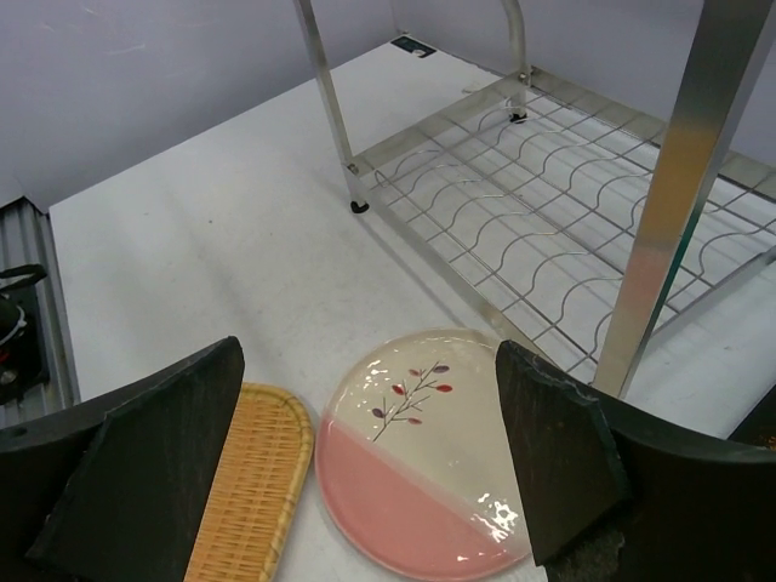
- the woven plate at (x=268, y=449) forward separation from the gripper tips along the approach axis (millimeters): 74
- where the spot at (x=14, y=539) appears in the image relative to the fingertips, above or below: below
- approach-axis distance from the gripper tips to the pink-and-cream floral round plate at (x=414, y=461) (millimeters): 58
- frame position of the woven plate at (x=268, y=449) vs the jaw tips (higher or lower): lower
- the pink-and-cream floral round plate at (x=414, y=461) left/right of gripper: right
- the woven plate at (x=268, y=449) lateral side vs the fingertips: left
